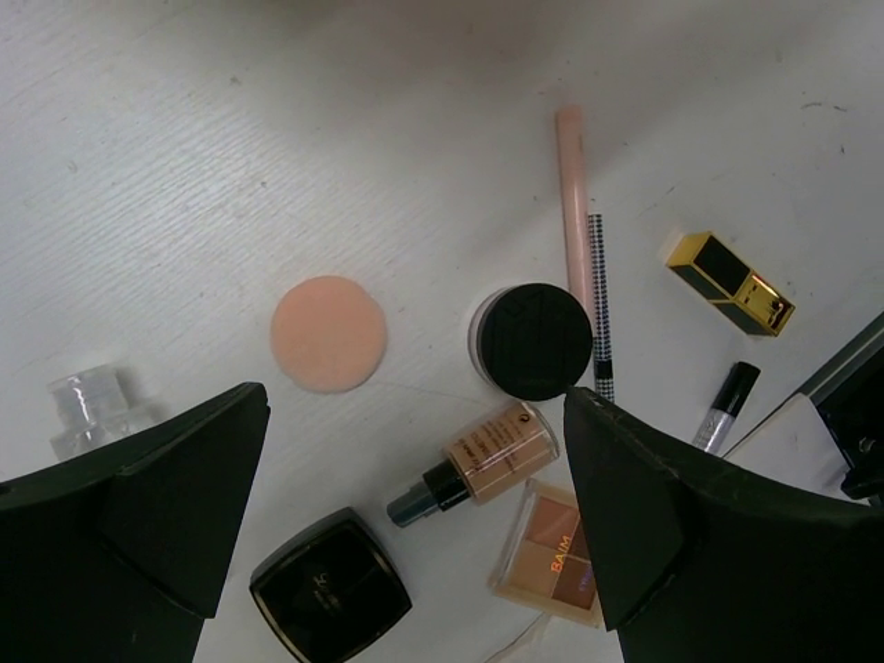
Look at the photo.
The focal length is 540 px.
If you reflected this image in a mirror held along its side edge, would the reflection show the peach round puff at (329, 333) to the left or right of the foundation bottle at (484, 460)?
Answer:
right
If you numbered the round black compact at (533, 341) and the silver-and-black tube at (725, 402) from right to left, which would get number 1: the silver-and-black tube at (725, 402) or the round black compact at (533, 341)?
Answer:
the silver-and-black tube
Splitting the image with a vertical line between the foundation bottle at (484, 460) and the peach round puff at (329, 333), is the foundation bottle at (484, 460) in the right or left part?
Answer:
right
If the image were rotated 90 degrees counterclockwise, would the pink slim tube at (572, 194) be above or below the gold lipstick at (729, 283)?
Answer:
below
If your gaze crosses the photo side to side and lands on the silver-and-black tube at (725, 402) earlier than the open palette at (551, 546), which edge is it heading toward, left or right?
Answer:
left
